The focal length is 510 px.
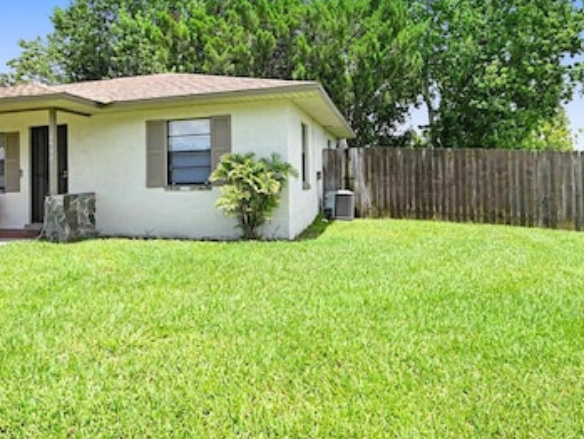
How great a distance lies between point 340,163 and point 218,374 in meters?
10.7

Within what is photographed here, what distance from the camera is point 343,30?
16.7 meters

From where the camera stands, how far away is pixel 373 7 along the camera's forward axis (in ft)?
60.1

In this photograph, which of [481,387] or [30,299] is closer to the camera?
[481,387]

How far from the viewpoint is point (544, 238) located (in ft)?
33.7

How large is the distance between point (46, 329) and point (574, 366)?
3888 mm

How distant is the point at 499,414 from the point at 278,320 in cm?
191

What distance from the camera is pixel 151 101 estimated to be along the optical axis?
898 centimetres

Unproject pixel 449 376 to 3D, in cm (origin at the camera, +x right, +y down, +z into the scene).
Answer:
(96, 97, 351)

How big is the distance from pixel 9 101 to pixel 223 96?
3.84m

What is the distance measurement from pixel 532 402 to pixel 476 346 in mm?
897

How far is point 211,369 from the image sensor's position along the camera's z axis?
341 cm

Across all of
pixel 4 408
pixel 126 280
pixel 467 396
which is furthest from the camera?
pixel 126 280

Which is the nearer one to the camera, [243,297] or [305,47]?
[243,297]

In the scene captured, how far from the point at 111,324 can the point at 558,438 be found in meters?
3.14

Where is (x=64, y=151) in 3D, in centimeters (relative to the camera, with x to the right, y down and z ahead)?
(-487, -144, 1021)

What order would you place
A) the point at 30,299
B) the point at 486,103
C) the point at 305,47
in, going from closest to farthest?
1. the point at 30,299
2. the point at 305,47
3. the point at 486,103

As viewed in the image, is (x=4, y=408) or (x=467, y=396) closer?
(x=4, y=408)

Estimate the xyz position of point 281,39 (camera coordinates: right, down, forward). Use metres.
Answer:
(-0.39, -6.23, 17.35)

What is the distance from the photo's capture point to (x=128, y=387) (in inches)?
121

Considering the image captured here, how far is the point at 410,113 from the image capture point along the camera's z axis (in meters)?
21.8

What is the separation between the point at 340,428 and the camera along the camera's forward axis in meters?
2.76

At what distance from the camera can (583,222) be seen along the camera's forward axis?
12.4 metres
